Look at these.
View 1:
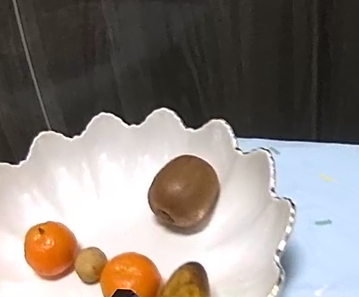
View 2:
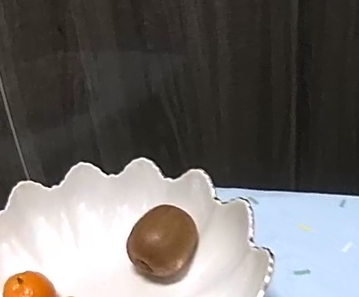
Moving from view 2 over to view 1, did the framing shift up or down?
down
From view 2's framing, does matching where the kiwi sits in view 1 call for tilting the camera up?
no
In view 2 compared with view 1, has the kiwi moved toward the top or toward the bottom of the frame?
toward the bottom
